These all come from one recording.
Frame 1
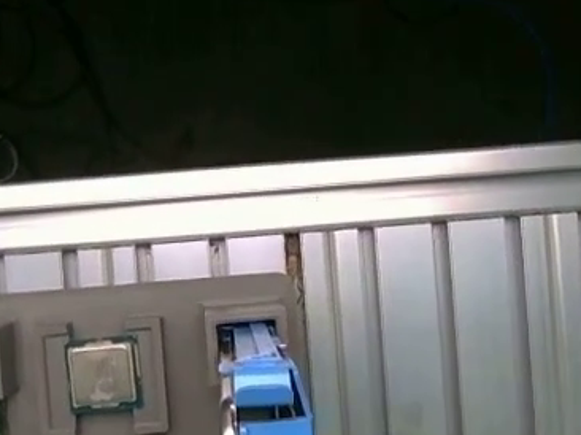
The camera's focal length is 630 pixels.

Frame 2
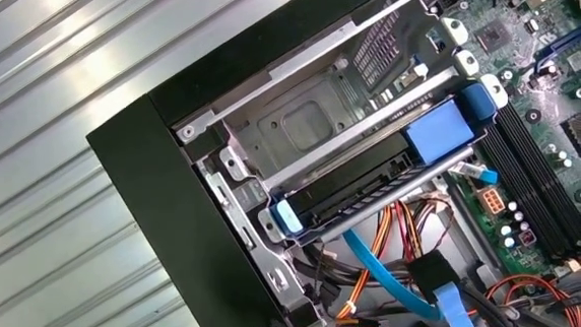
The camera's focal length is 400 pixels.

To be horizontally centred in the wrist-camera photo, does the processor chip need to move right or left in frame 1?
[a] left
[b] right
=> [b]
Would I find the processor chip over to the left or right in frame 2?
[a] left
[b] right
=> [b]
